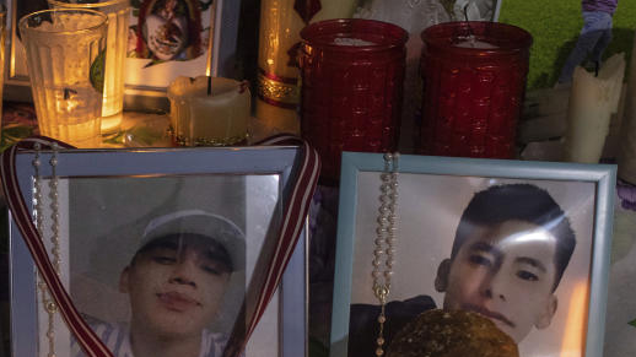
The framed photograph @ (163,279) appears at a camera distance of 116.9cm.
